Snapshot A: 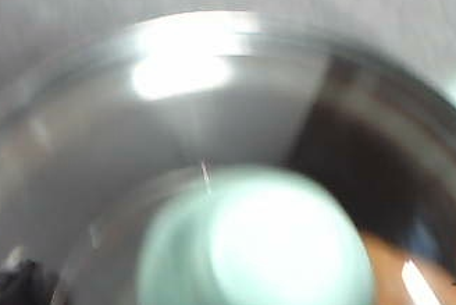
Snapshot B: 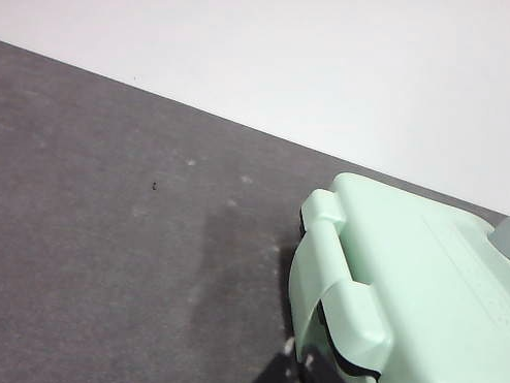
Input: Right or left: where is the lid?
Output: Right.
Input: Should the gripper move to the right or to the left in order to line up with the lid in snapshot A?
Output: Left.
